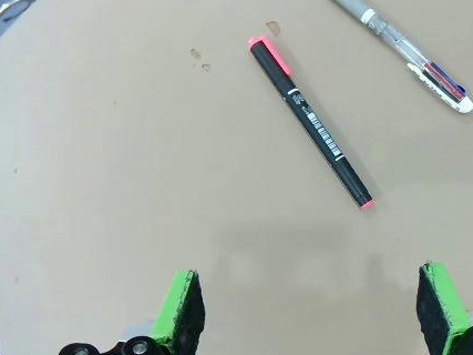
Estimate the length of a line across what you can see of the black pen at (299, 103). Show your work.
Real span ≈ 13.3 cm
Edges: (254, 37), (370, 206)
Apparent span = sqrt((370 - 254)^2 + (206 - 37)^2) = 205 px
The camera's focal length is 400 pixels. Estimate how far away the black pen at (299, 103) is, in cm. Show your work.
Depth = focal length * real span / apparent span = 400 * 13.3 / 205 = 26.0 cm
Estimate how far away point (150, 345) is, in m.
0.093
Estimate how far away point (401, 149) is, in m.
0.242
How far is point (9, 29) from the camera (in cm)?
30.8
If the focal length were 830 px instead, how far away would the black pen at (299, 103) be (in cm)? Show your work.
Depth = focal length * real span / apparent span = 830 * 13.3 / 205 = 53.8 cm
